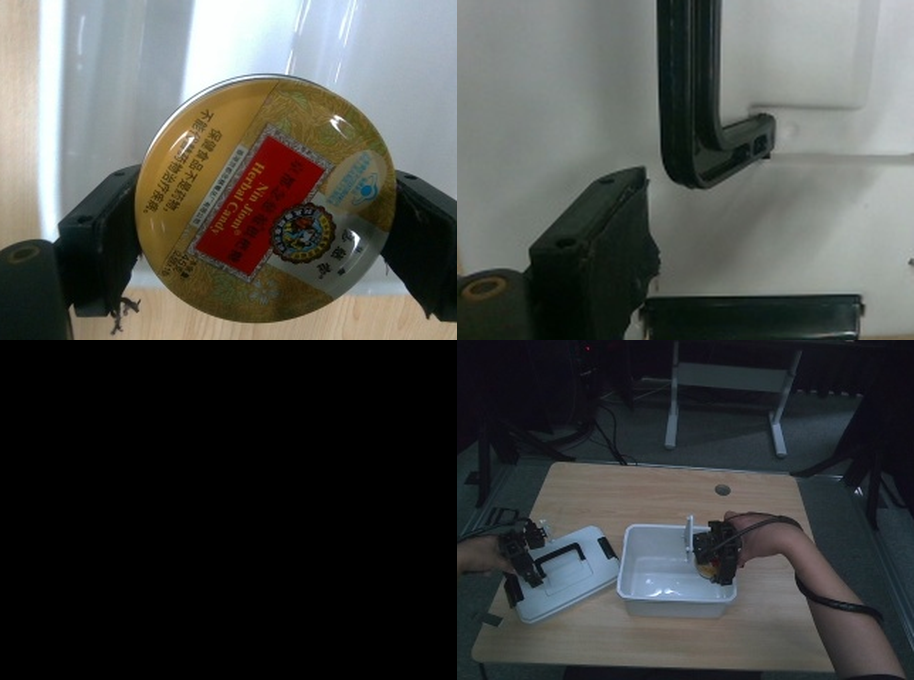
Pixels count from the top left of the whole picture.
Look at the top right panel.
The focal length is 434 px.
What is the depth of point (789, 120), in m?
0.128
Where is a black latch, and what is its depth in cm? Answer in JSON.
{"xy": [747, 327], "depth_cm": 14.2}
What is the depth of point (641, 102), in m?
0.123
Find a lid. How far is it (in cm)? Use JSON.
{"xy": [553, 74], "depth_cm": 11.8}
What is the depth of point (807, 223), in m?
0.138
